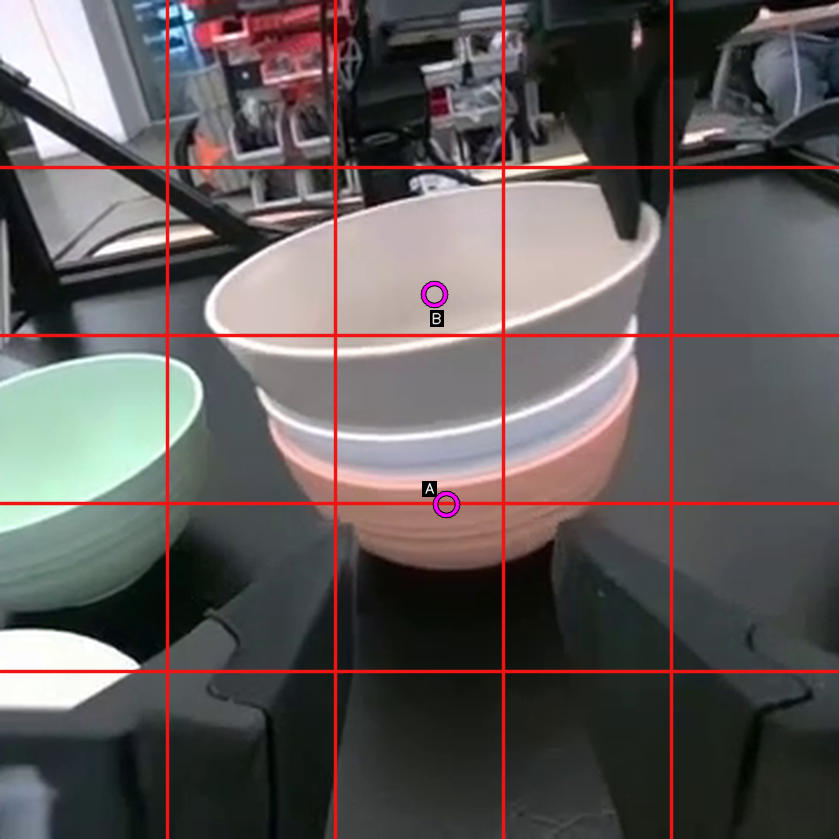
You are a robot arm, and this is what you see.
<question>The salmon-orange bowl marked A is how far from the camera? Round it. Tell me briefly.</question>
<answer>Roughly 25cm.</answer>
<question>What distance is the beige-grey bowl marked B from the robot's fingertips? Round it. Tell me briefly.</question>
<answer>That's about 26cm.</answer>
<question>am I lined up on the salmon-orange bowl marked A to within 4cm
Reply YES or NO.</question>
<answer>NO.</answer>
